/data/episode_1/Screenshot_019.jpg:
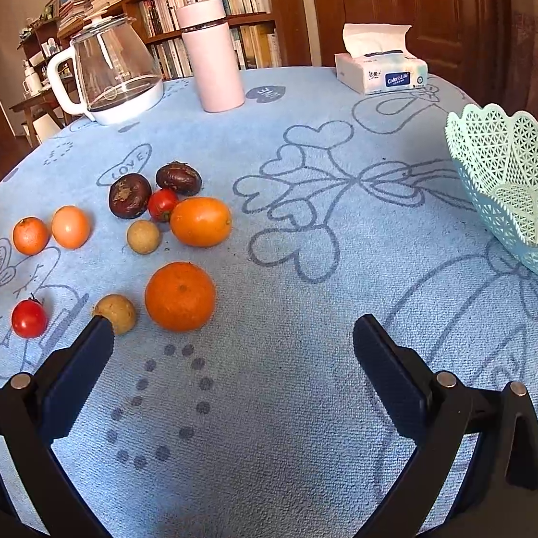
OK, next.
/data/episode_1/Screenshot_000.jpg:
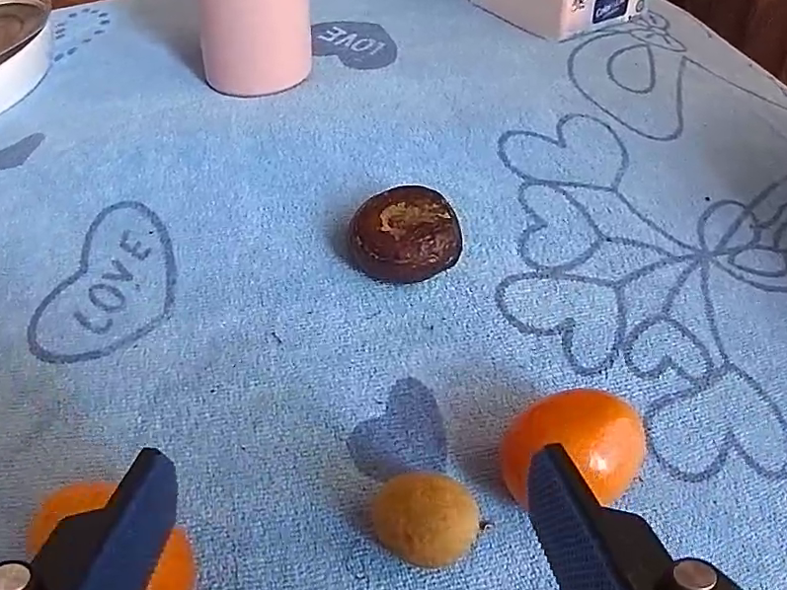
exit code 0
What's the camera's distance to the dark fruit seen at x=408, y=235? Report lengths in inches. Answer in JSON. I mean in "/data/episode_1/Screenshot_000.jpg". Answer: {"estimate_in": 8.4}
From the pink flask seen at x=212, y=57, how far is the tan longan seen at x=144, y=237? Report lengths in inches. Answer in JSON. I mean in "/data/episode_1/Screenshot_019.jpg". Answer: {"estimate_in": 10.6}
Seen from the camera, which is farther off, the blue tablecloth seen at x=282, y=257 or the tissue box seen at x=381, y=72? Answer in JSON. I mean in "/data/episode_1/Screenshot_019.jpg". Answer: {"estimate": "tissue box"}
